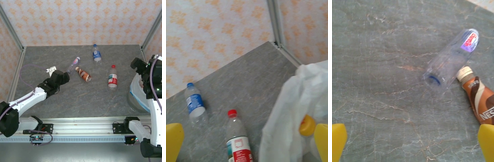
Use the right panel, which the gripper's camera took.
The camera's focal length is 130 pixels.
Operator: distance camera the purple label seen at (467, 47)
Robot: 0.255 m
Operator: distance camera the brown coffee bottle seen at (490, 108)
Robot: 0.227 m
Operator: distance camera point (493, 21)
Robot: 0.425 m
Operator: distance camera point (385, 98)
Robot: 0.226 m
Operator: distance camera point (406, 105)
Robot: 0.233 m
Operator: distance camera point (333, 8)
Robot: 0.261 m
